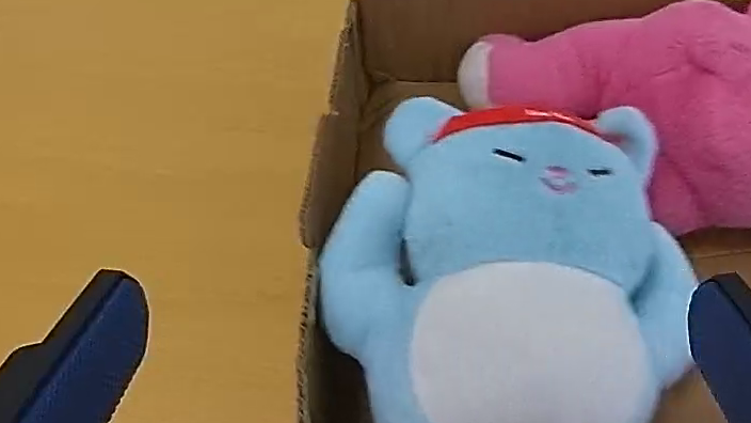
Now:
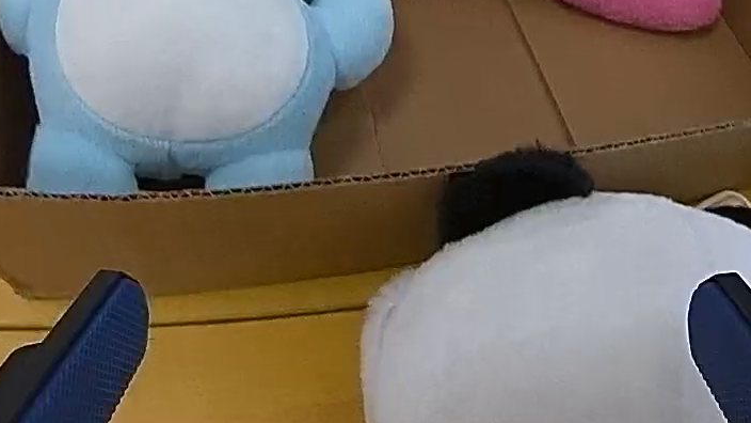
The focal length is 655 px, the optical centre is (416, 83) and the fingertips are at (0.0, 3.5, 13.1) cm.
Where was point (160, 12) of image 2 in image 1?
[529, 363]
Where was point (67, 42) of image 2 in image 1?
[427, 383]
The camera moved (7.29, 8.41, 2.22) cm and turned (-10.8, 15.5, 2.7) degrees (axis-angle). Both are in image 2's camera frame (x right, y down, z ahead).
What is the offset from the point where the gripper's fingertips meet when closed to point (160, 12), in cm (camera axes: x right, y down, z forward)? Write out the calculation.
Match in image 1: (529, 363)
Lens distortion: too large to triangulate
Estimated depth ~ 22.1 cm
Right of the camera ~ -9.2 cm
Down from the camera ~ -2.5 cm
From the fingertips = (right, down, depth) - fingertips = (-9.2, -2.5, 22.1) - (0.0, 3.5, 13.1) = (-9.2, -6.0, 9.0) cm
Would closing now pinch that exact spot? no
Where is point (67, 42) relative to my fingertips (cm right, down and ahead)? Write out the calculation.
Match in image 1: (427, 383)
Lens distortion: too large to triangulate
Estimated depth ~ 21.6 cm
Right of the camera ~ -12.8 cm
Down from the camera ~ -1.5 cm
From the fingertips = (right, down, depth) - fingertips = (-12.8, -1.5, 21.6) - (0.0, 3.5, 13.1) = (-12.8, -5.0, 8.5) cm
Would closing now pinch that exact spot? no
